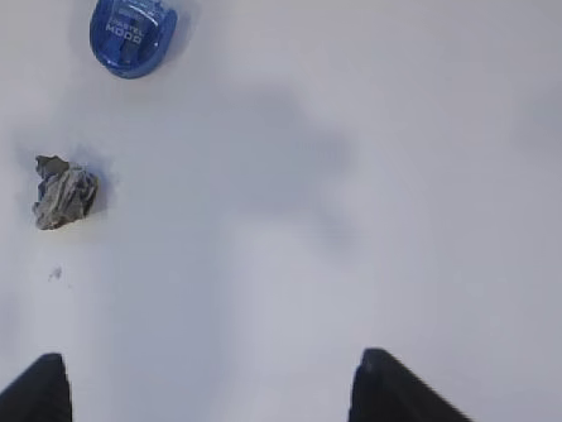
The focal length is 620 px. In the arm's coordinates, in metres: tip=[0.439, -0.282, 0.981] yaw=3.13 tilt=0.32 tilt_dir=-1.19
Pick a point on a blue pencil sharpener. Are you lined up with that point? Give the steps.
Blue pencil sharpener: at (131, 28)
Where the gripper would land: (246, 240)
Error right in the picture: about -0.053 m
Error up in the picture: about 0.101 m
Picture right, in the arm's axes = (cos(yaw), sin(yaw)) = (cos(3.13), sin(3.13)) = (-1.000, 0.012)
Picture up, in the arm's axes = (-sin(yaw), cos(yaw)) = (-0.012, -1.000)
Move = error right * picture right + error up * picture up = -0.053 * (-1.000, 0.012) + 0.101 * (-0.012, -1.000) = (0.052, -0.102) m
New position = tip + move = (0.439, -0.282) + (0.052, -0.102) = (0.491, -0.384) m
Length of the move = sqrt(0.052^2 + (-0.102)^2) = 0.114 m
Lined up (within 0.02 m)? 0.114 >= 0.02, so no
